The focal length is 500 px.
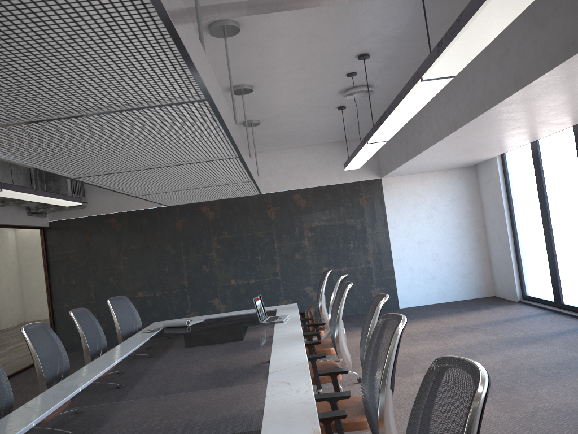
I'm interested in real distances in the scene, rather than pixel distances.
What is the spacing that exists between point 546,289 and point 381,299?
5.83 m

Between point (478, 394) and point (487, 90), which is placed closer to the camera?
point (478, 394)

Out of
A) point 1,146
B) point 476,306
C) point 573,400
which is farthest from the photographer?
point 476,306

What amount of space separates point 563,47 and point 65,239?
895 cm

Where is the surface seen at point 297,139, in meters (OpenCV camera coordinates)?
(0.15, -1.39, 9.01)

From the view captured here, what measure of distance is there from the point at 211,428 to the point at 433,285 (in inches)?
311

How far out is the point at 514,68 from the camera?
4.03 meters

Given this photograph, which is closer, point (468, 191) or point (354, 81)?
point (354, 81)

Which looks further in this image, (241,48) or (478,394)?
(241,48)

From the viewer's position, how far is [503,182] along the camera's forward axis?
878cm

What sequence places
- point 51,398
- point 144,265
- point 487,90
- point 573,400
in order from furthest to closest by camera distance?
point 144,265, point 487,90, point 573,400, point 51,398

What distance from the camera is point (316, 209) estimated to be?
383 inches

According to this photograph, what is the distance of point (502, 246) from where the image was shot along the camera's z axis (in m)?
9.03

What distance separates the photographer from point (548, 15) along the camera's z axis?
136 inches

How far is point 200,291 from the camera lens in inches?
379

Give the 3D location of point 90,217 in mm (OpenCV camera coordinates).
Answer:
(-3837, 5, 9681)

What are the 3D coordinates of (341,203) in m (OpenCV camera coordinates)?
(1.01, -0.26, 9.72)

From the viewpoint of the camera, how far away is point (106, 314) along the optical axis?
9.60 metres

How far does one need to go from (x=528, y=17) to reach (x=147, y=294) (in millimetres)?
7985

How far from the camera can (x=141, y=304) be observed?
9.62m

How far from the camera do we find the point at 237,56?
4.67m

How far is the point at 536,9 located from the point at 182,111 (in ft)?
8.97

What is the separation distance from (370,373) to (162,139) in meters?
1.83
